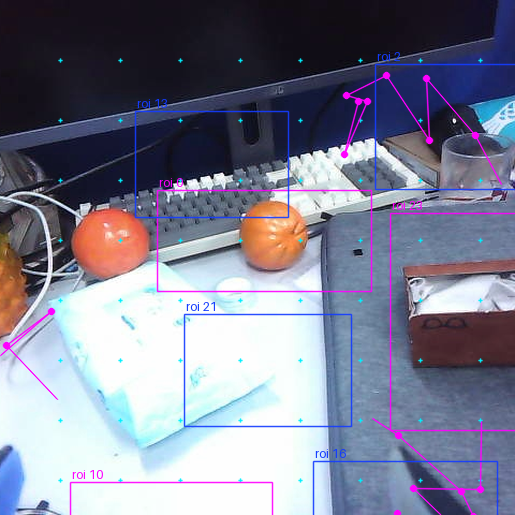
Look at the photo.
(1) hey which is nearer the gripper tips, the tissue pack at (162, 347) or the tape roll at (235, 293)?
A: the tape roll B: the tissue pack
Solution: B
